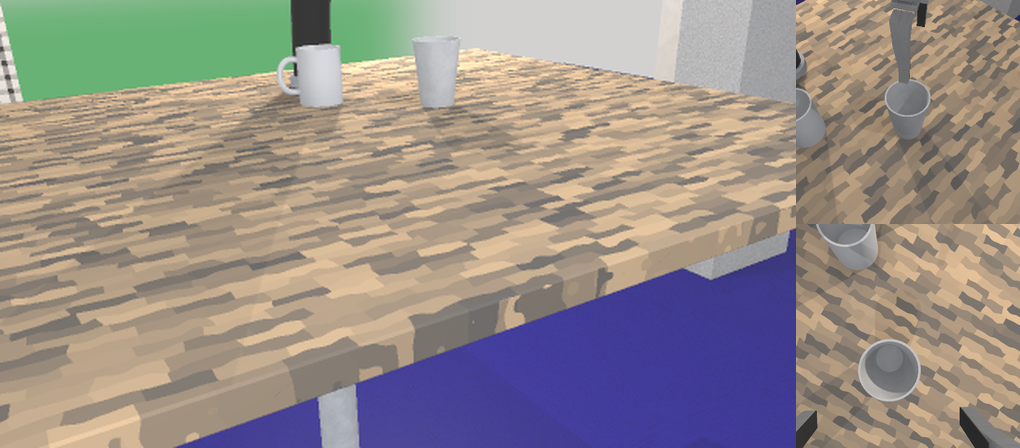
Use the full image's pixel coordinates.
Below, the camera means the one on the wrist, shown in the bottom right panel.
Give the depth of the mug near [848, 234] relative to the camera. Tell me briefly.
The mug near [848, 234] sits 32.2 cm from the camera.
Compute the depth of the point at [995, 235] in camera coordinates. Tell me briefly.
Looking through the camera, the point at [995, 235] is about 35.1 cm away.
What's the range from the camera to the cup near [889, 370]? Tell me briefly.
The depth of the cup near [889, 370] is 33.5 cm.
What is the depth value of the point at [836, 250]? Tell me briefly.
Measured from the camera, the point at [836, 250] is 25.3 cm away.
